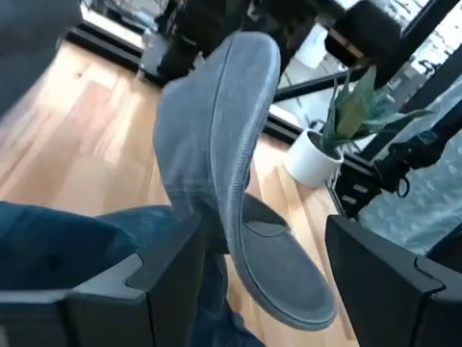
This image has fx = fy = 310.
Question: Before grasping the denim @ 33,247, does the gripper need to go left?
Answer: Yes

Question: In the camera on the hand, the denim @ 33,247 is how much up or down from the gripper center line in centimetres?
Answer: Down by 6.2 cm

Question: Measured only along the gripper's pointing direction, how far away from the fingertips is the denim @ 33,247 in centimetres?
Answer: 8.4 cm

